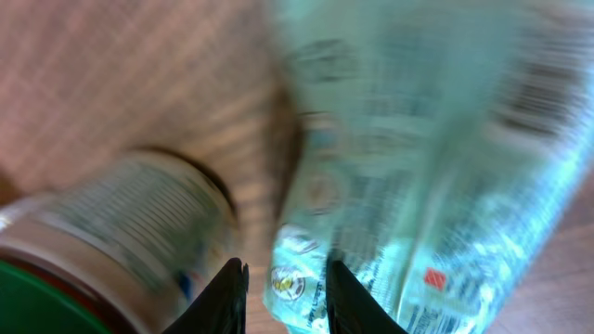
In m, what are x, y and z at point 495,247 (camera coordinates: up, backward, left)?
(-0.025, -0.091, -0.061)

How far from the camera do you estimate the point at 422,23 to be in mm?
80

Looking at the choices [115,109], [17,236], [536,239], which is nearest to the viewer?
[17,236]

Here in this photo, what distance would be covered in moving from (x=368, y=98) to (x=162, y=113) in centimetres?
7.7

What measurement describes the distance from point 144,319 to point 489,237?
0.328ft

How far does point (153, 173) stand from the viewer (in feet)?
0.348

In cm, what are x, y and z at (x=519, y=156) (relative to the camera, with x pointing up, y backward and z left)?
(0.3, -8.4, -6.4)

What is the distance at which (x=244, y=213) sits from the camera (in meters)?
0.128

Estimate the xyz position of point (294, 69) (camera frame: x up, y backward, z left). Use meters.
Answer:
(0.031, -0.095, 0.000)

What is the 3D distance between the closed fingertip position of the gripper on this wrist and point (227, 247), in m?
0.037

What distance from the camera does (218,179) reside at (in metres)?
0.123

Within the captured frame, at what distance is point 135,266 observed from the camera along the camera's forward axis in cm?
8.0

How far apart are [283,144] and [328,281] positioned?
0.048m

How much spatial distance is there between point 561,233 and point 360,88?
0.083 metres

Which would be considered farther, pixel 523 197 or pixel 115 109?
pixel 115 109

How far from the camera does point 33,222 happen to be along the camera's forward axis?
78mm

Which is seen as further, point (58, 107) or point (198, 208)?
point (58, 107)

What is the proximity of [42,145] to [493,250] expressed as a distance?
7.40 inches

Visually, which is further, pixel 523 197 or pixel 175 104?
pixel 175 104

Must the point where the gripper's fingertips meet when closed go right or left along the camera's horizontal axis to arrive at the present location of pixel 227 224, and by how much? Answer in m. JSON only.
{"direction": "left", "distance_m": 0.026}

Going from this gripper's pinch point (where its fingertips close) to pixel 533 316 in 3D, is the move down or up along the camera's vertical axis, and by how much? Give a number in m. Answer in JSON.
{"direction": "down", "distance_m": 0.024}

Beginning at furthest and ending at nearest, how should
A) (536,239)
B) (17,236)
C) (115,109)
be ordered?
(115,109), (536,239), (17,236)

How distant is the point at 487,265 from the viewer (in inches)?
3.66

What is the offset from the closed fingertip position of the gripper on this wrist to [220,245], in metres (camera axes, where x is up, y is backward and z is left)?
(0.005, -0.018, 0.027)

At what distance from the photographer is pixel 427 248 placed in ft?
0.312

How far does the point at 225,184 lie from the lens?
123 millimetres

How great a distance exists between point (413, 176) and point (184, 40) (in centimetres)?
8.7
